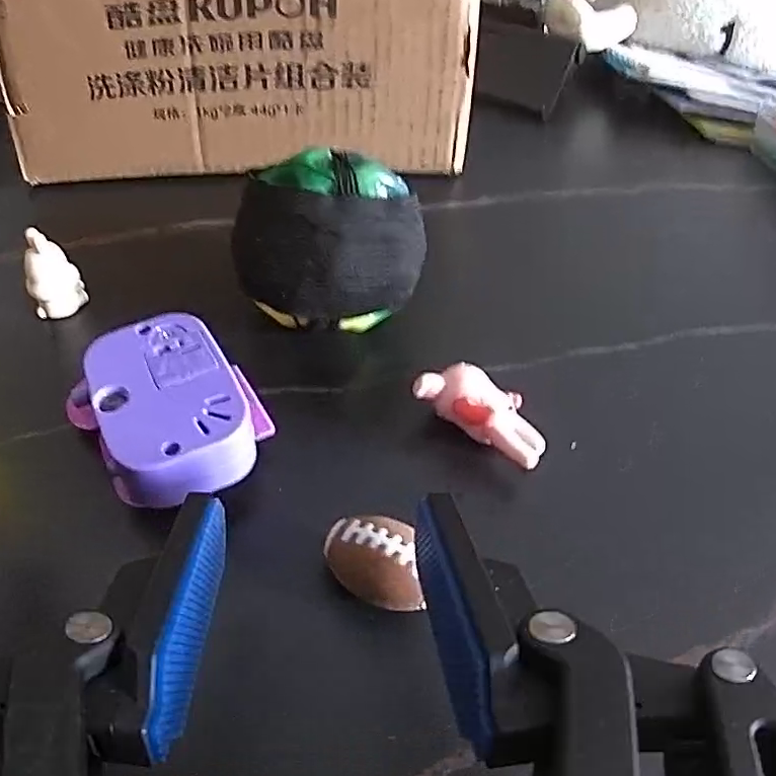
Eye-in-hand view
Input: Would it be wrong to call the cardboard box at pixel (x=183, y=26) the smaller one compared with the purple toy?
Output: yes
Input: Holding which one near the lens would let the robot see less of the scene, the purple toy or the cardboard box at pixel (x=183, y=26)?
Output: the cardboard box
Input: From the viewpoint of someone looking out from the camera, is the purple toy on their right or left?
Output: left
